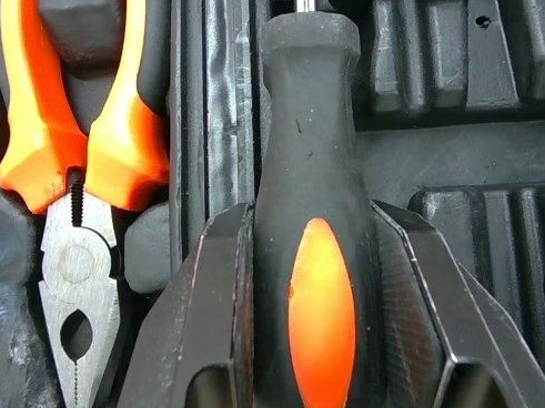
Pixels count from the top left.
From the lens, the screwdriver at (305, 84) is about 3 inches away.
The surface at (281, 8) lies at roughly 4 inches from the camera.
The camera sees the surface at (294, 287) at a depth of 3 inches.
The scene depth at the surface at (21, 378) is 5 inches.
The surface at (448, 222) sits 4 inches from the camera.
The depth of the surface at (33, 369) is 5 inches.
The surface at (54, 242) lies at roughly 5 inches from the camera.
